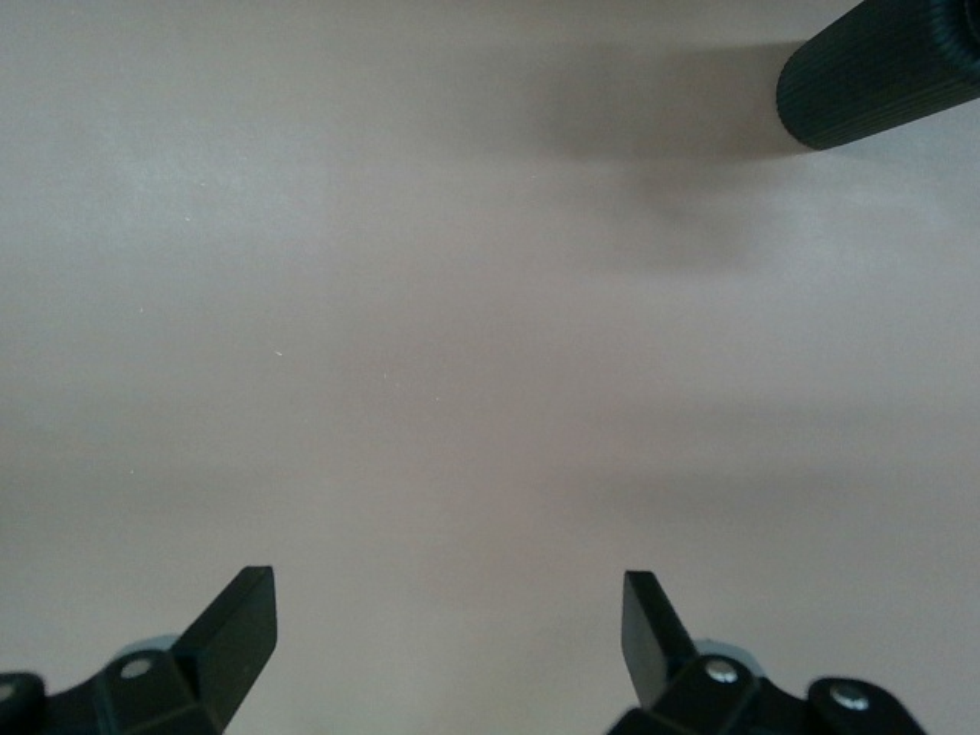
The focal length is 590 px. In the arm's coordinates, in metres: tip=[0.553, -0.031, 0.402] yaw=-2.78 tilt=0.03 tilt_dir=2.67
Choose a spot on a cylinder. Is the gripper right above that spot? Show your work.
Cylinder: at (879, 69)
Going straight down, the gripper lands at: (470, 375)
Offset right in the image ≈ 0.274 m
Offset up in the image ≈ 0.220 m
Image right, in the arm's axes = (cos(yaw), sin(yaw)) = (cos(-2.78), sin(-2.78)) = (-0.935, -0.354)
Image up, in the arm's axes = (-sin(yaw), cos(yaw)) = (0.354, -0.935)
Move = offset right · image right + offset up · image up = 0.274 · (-0.935, -0.354) + 0.220 · (0.354, -0.935) = (-0.178, -0.303) m
Goal = tip + move = (0.553, -0.031) + (-0.178, -0.303) = (0.375, -0.334) m
Length of the move = √((-0.178)² + (-0.303)²) = 0.351 m
Lined up (within 0.02 m)? 0.351 ≥ 0.02, so no
